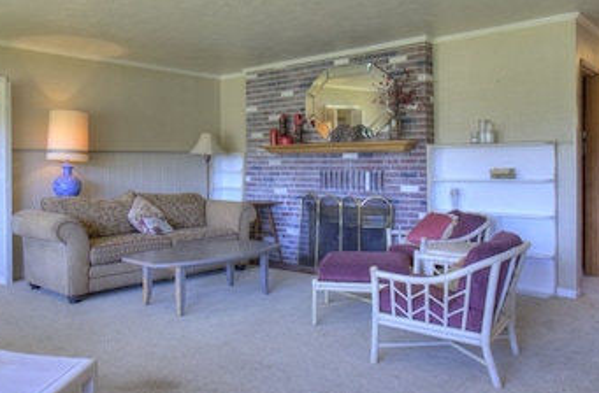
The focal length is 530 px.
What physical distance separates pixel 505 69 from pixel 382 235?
1.93 metres

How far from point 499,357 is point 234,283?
2.56 m

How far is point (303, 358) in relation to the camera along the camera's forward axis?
122 inches

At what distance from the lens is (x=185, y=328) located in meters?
3.62

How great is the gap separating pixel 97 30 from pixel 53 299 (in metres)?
2.35

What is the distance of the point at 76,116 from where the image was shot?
205 inches

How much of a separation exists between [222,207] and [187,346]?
2579mm

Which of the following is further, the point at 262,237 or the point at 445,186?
the point at 262,237

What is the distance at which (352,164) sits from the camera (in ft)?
18.5

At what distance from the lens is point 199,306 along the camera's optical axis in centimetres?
419

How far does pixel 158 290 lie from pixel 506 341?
9.41ft

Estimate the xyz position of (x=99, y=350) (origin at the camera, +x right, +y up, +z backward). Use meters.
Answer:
(-1.20, -0.92, -3.18)

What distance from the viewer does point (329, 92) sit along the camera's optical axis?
5.75 m

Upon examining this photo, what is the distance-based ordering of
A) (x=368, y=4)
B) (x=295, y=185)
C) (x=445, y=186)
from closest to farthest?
(x=368, y=4) → (x=445, y=186) → (x=295, y=185)

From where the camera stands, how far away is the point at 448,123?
16.7ft

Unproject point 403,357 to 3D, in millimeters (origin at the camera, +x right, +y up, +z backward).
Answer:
(593, -923, -3126)

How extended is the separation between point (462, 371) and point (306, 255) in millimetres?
3155

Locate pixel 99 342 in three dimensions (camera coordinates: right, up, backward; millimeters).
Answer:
(-1246, -908, -3304)

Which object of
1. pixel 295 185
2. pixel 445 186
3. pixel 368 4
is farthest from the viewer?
pixel 295 185

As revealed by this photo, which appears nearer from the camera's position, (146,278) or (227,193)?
(146,278)

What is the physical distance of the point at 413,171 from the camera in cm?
520

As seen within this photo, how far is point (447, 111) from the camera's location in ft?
16.7

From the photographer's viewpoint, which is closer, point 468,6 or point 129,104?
point 468,6
